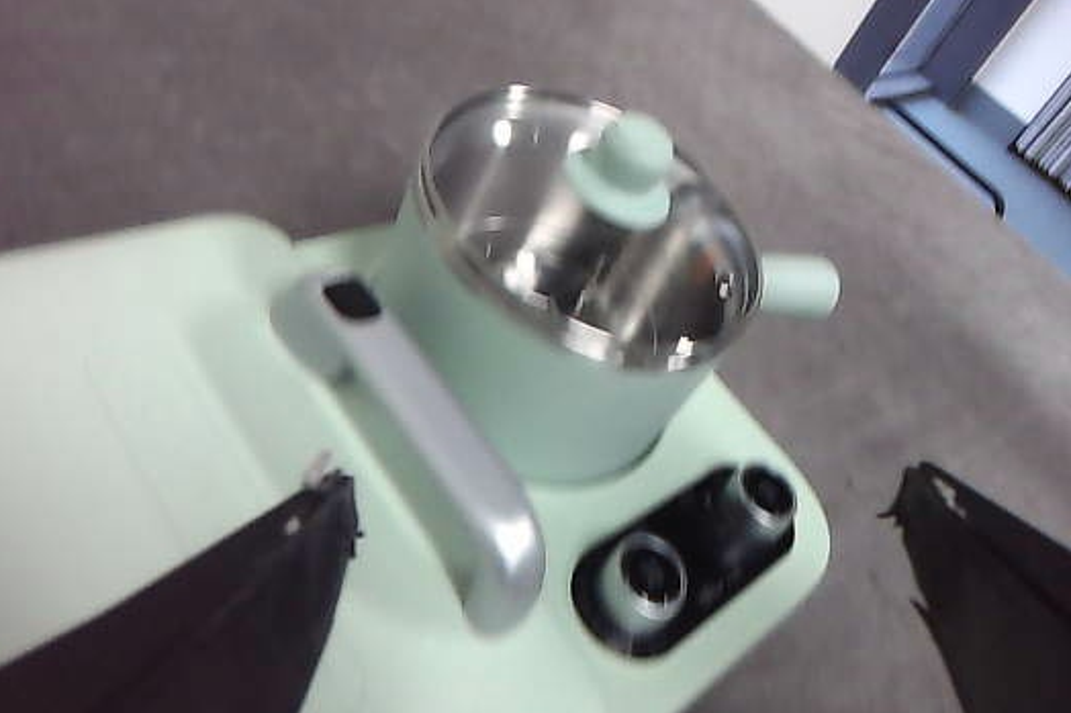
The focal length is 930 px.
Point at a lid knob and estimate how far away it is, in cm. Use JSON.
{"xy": [618, 176], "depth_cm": 37.1}
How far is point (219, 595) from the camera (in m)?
0.090
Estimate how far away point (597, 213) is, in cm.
37.0
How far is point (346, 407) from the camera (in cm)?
33.7
